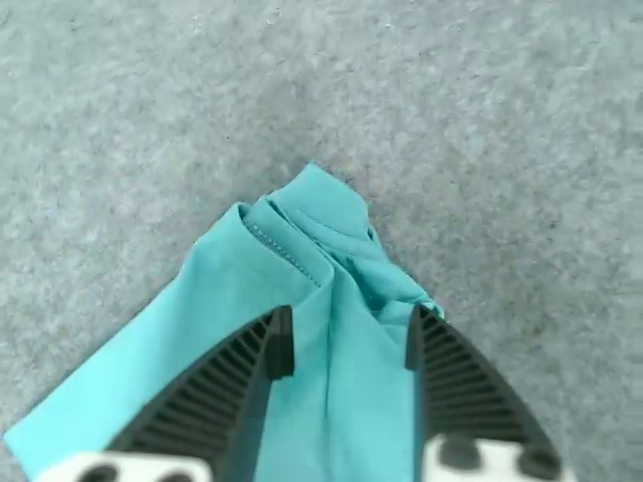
From the camera, how far is the spot at pixel (x=143, y=101)? 25.6 cm
Farther one, the spot at pixel (x=202, y=244) or the spot at pixel (x=71, y=124)? The spot at pixel (x=71, y=124)
Hey, which is nearer the camera, the spot at pixel (x=538, y=122) or the spot at pixel (x=383, y=283)? The spot at pixel (x=383, y=283)
Could you work out the distance between the spot at pixel (x=71, y=124) and the spot at pixel (x=45, y=256)? 7.6 cm
How far is the spot at pixel (x=143, y=101) from the spot at pixel (x=538, y=122)? 22.0 cm
